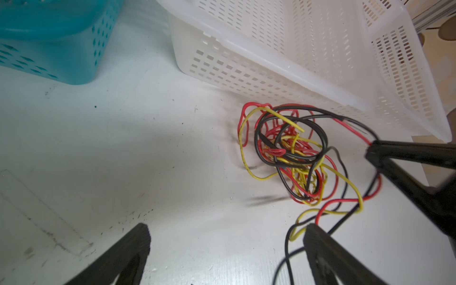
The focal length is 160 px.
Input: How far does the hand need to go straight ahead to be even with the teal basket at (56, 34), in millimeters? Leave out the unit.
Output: 21
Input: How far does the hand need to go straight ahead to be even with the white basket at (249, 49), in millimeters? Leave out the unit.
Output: 70
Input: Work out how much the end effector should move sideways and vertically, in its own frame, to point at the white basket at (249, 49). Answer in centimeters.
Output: right: 1.8, up: 9.2
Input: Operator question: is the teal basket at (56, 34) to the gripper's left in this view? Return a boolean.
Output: True
